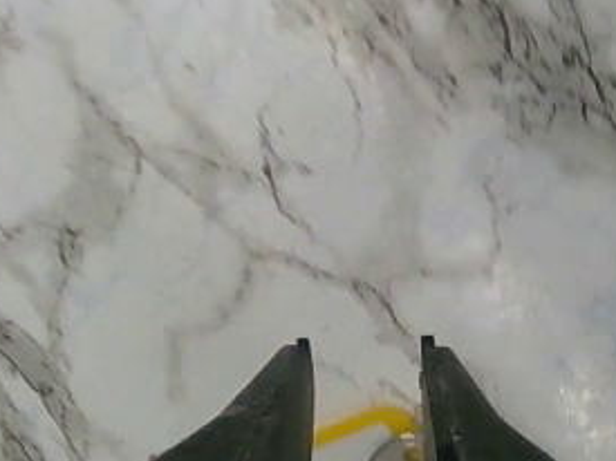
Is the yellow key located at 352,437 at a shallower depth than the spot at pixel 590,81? no
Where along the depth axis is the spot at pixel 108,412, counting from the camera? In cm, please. about 27.0 centimeters
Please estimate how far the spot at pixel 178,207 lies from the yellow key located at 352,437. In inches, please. about 3.1 inches
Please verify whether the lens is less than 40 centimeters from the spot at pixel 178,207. yes
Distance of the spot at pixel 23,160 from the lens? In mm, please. about 259 millimeters
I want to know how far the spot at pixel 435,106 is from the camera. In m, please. about 0.208 meters
